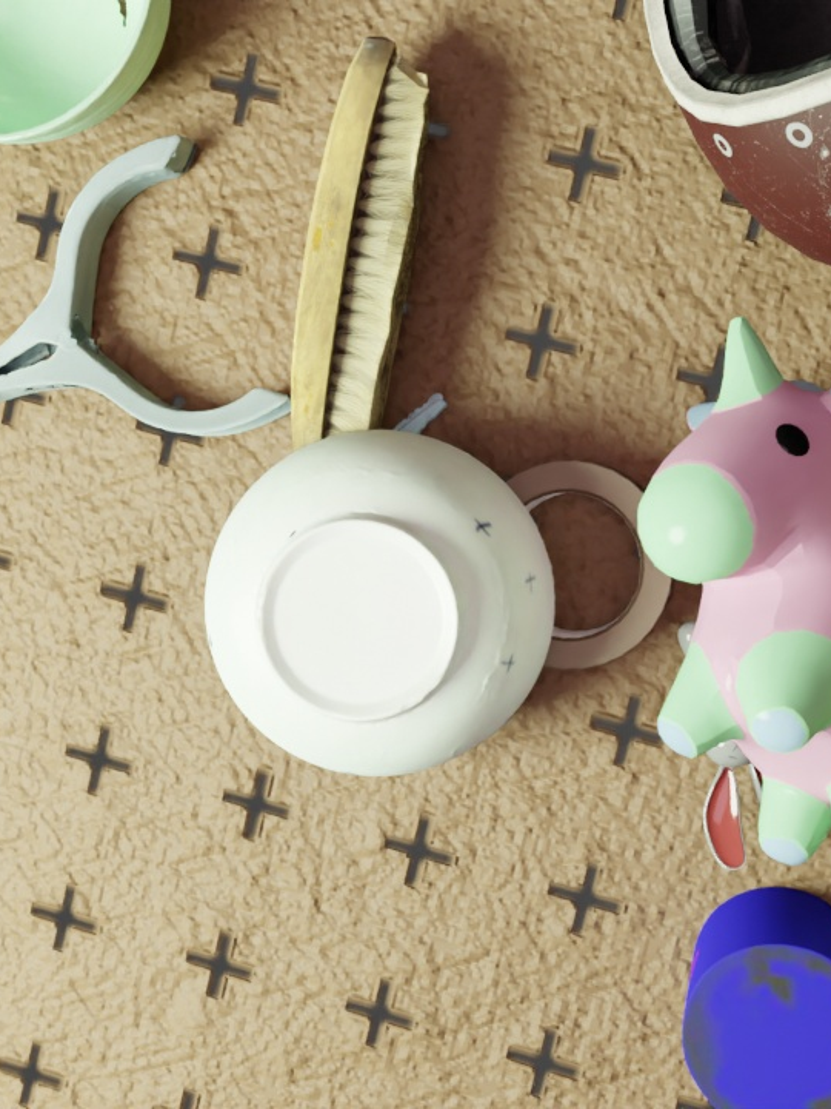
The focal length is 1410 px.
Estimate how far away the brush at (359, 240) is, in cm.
63.7
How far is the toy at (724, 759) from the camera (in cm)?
64.0
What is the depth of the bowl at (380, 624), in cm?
59.6
